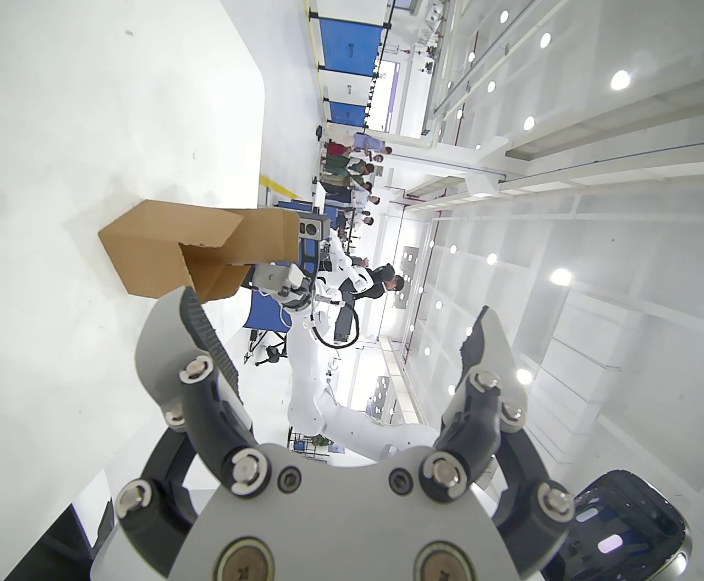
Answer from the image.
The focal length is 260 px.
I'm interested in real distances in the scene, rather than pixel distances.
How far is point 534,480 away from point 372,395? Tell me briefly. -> roughly 7.46 m
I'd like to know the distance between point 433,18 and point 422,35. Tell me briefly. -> That's roughly 0.36 m.
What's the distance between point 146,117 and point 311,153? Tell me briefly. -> Straight line: 5.56 m.
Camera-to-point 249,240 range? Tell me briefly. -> It's roughly 0.33 m from the lens.
